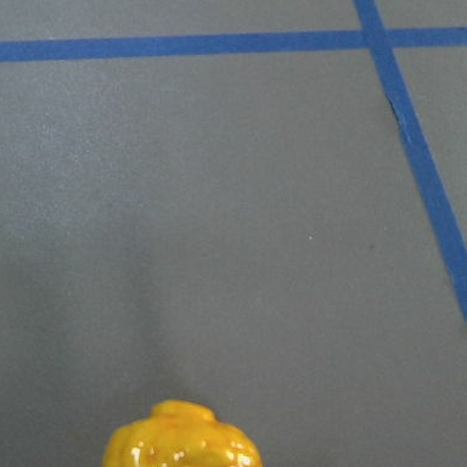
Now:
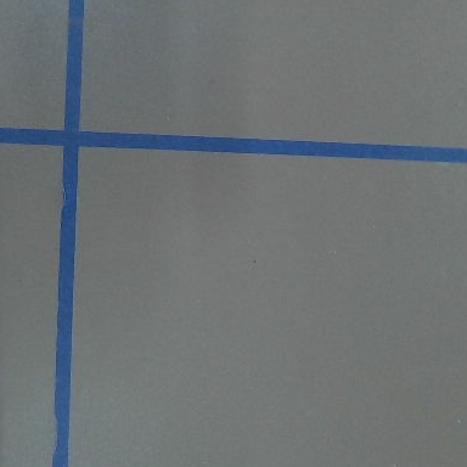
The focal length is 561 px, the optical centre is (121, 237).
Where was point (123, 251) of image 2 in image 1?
out of view
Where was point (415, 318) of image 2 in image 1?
out of view
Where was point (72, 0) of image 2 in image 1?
out of view
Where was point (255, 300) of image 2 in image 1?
out of view
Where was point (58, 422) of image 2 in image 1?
out of view
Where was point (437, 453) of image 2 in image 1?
out of view
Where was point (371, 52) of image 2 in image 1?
out of view
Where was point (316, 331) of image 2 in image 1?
out of view
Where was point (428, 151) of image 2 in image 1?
out of view
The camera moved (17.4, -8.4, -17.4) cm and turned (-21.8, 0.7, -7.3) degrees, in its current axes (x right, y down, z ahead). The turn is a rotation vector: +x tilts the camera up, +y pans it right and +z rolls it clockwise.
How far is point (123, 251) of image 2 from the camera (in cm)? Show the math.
Same point in image 1: out of view, so can't triangulate
Depth ≈ 37.9 cm
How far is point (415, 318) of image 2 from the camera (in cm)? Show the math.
Same point in image 1: out of view, so can't triangulate
Depth ≈ 40.0 cm
